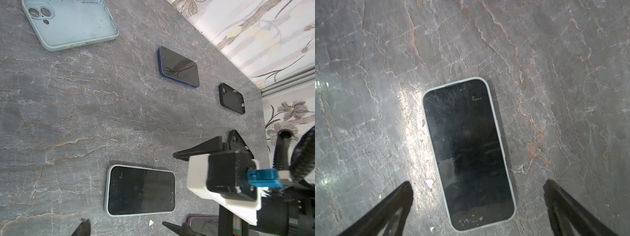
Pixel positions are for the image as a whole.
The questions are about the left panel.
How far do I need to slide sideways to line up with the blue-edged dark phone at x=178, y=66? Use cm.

11.4 centimetres to the right

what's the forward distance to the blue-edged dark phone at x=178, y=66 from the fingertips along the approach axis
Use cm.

about 37.6 centimetres

